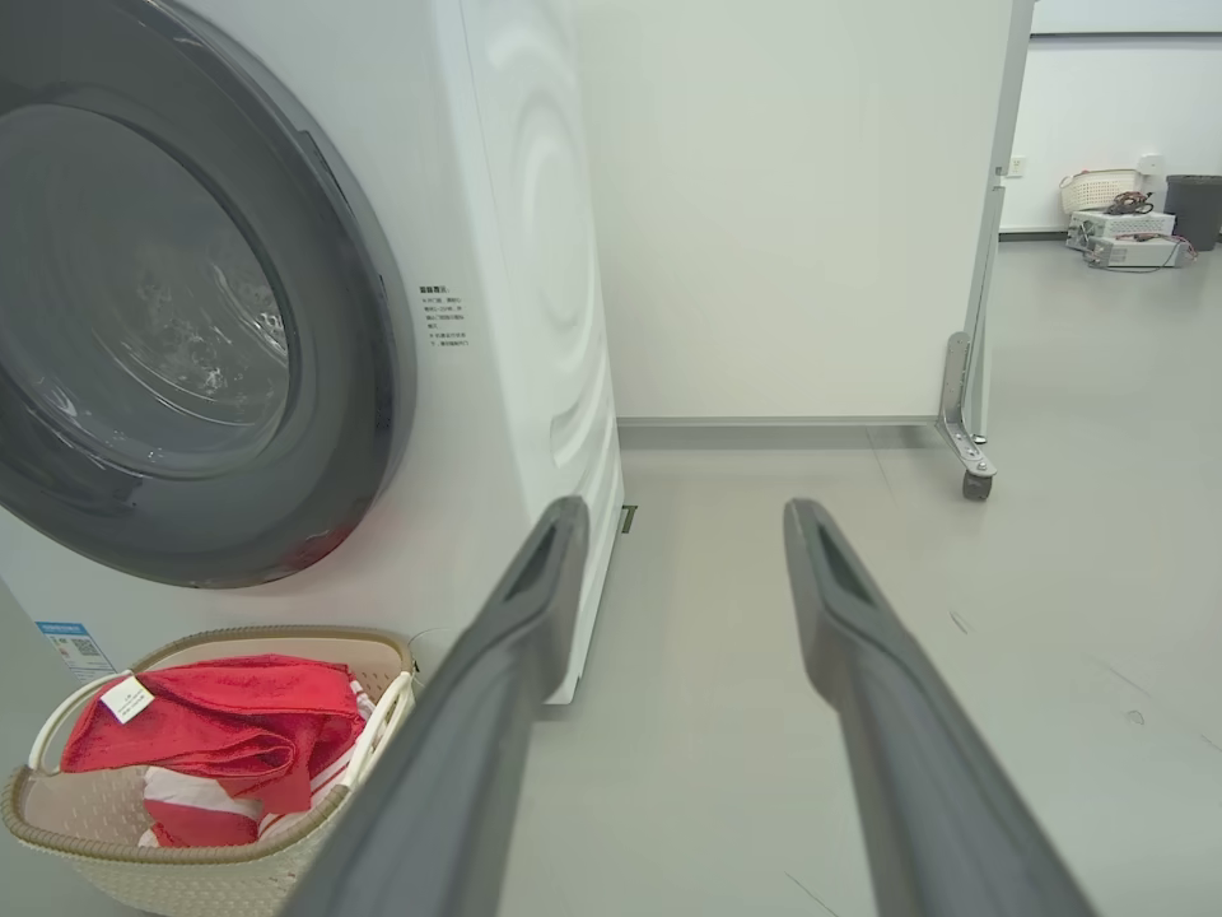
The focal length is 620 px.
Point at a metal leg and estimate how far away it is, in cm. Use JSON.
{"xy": [959, 352], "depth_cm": 102.3}
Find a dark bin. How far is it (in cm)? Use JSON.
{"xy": [1197, 192], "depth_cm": 238.1}
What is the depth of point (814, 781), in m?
0.601
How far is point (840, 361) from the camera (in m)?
1.065
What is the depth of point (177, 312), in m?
0.525
